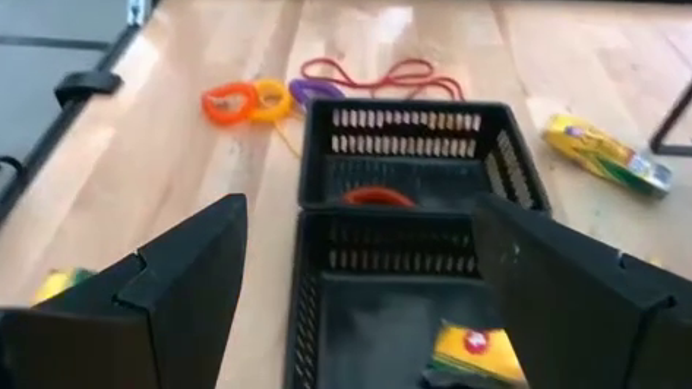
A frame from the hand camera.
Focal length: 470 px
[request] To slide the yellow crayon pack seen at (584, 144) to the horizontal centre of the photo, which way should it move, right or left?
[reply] Left.
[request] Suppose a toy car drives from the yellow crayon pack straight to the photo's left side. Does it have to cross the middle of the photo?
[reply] Yes.
